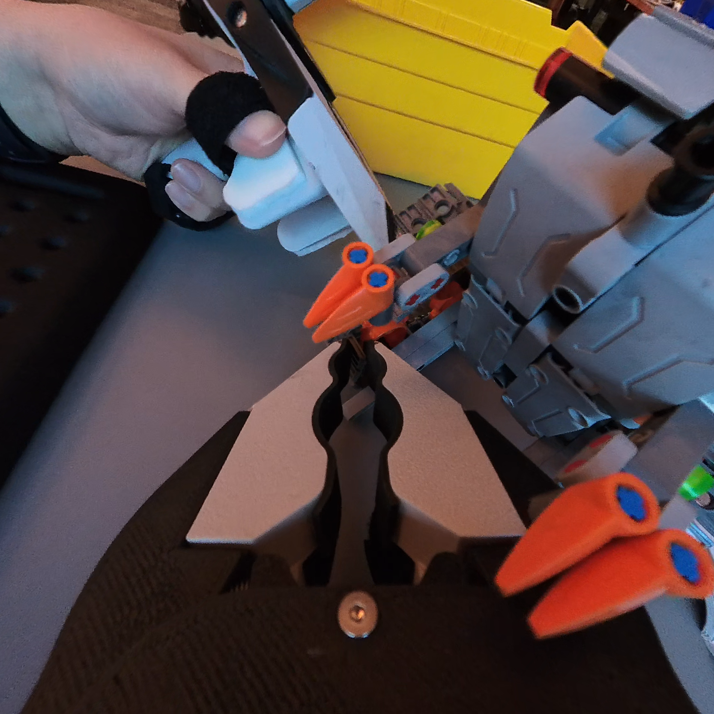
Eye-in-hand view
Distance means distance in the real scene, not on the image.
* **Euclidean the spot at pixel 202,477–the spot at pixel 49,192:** 8.1in
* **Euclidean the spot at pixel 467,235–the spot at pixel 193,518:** 3.5in
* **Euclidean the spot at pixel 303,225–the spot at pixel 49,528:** 6.6in
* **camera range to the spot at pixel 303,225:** 7.3in
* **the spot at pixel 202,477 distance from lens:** 3.0in
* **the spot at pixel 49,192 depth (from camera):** 7.5in
